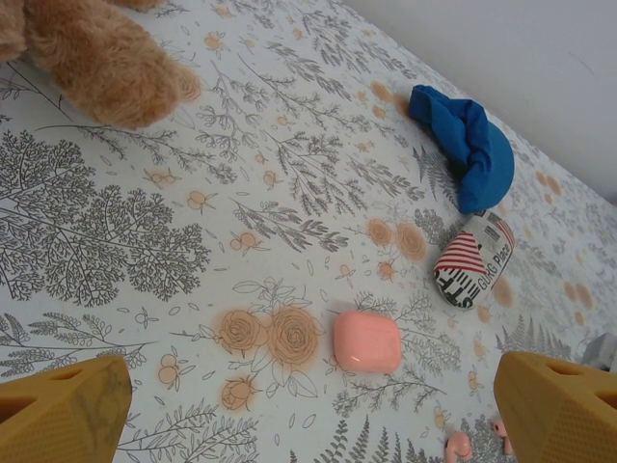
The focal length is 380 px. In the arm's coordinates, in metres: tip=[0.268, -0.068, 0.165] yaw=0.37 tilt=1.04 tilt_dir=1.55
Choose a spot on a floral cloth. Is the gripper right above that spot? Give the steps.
Floral cloth: at (145, 241)
Spot straight below the gripper: (161, 406)
Gap right in the image ≈ -0.027 m
Gap up in the image ≈ 0.096 m
Image right, in the arm's axes = (cos(yaw), sin(yaw)) = (cos(0.37), sin(0.37)) = (0.932, 0.362)
Image up, in the arm's axes = (-sin(yaw), cos(yaw)) = (-0.362, 0.932)
Move = gap right · image right + gap up · image up = -0.027 · (0.932, 0.362) + 0.096 · (-0.362, 0.932) = (-0.060, 0.080) m
Target = tip + move = (0.268, -0.068) + (-0.060, 0.080) = (0.208, 0.012) m
Length of the move = √((-0.060)² + 0.080²) = 0.100 m
Lined up (within 0.02 m)? 0.100 ≥ 0.02, so no
